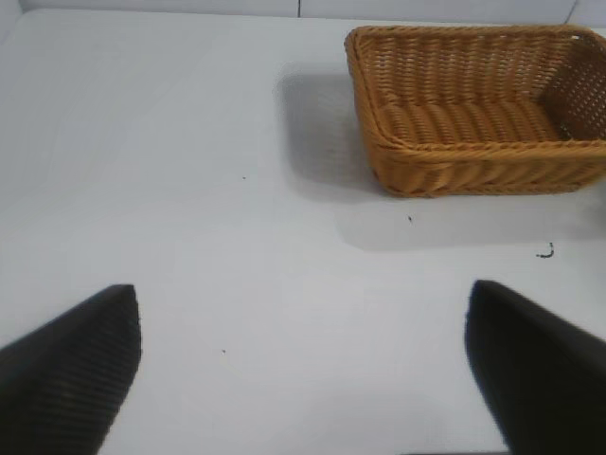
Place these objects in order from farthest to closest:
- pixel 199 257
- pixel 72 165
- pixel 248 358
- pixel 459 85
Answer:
pixel 459 85 > pixel 72 165 > pixel 199 257 > pixel 248 358

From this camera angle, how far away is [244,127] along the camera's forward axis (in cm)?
53.3

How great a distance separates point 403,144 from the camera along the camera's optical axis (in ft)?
1.315

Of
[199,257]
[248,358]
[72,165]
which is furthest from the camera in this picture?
[72,165]

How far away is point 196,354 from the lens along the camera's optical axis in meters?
0.372

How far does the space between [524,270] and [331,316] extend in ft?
0.593

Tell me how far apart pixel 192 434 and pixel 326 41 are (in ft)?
1.648

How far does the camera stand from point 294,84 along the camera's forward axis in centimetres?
58.6

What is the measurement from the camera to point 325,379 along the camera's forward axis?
366 mm

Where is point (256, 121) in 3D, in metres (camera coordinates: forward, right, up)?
(0.541, -0.058, 0.103)

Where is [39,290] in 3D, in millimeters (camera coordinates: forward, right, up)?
(397, -217, -61)

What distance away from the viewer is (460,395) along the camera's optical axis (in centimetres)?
36.6

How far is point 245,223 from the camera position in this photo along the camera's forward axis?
0.451 meters

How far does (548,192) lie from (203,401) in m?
0.381

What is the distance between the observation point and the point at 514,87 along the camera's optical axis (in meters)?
0.564

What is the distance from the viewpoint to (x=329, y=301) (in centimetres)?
40.6

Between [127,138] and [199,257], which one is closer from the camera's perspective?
[199,257]

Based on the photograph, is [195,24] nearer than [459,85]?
No

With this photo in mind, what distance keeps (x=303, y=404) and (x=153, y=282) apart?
0.516ft

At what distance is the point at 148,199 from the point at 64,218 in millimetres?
73

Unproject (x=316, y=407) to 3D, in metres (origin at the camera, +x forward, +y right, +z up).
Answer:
(0.353, 0.006, -0.138)

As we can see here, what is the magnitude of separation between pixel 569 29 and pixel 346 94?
246mm
